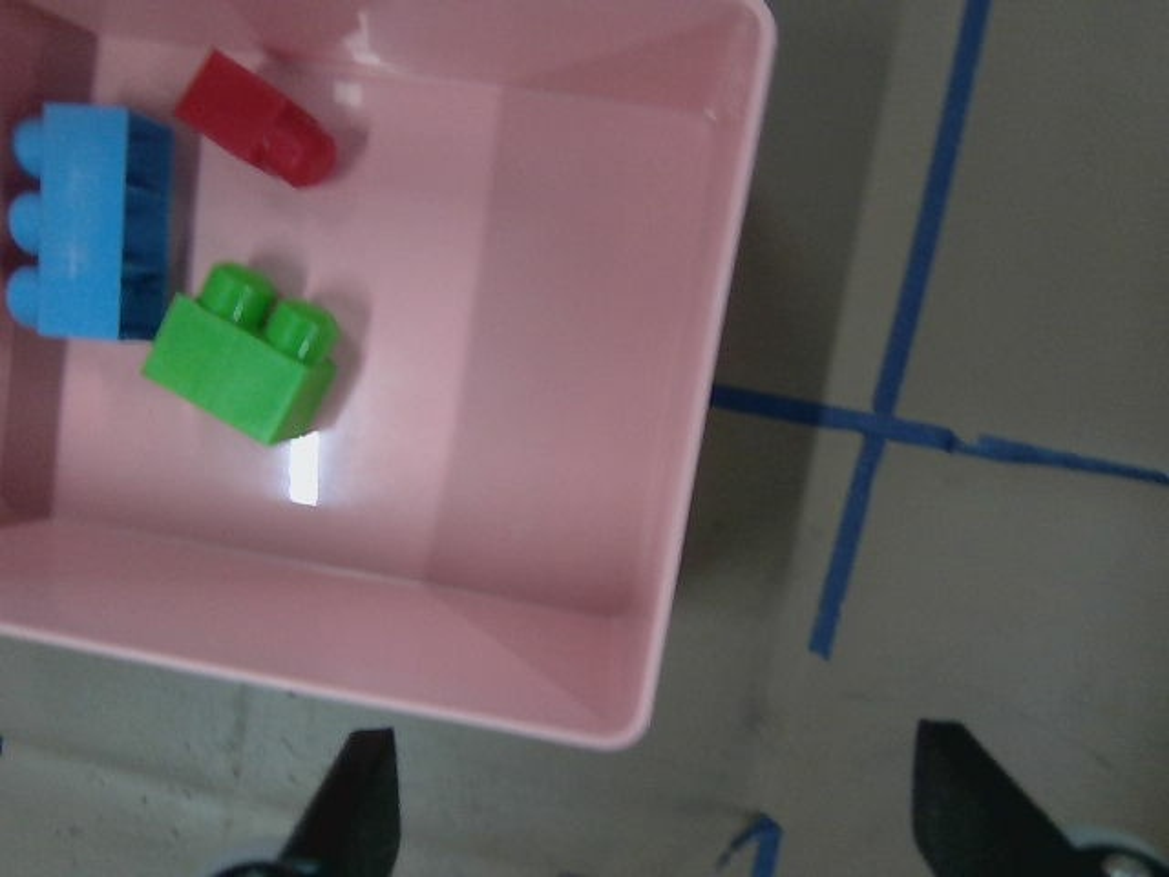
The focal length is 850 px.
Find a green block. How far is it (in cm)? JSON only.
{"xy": [242, 357], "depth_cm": 34.2}
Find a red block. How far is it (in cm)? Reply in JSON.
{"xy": [229, 105], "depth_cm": 33.7}
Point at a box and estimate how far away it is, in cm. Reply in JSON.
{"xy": [517, 238], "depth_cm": 36.4}
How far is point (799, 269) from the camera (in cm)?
35.6
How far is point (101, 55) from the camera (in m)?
0.372
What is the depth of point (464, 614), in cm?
36.0
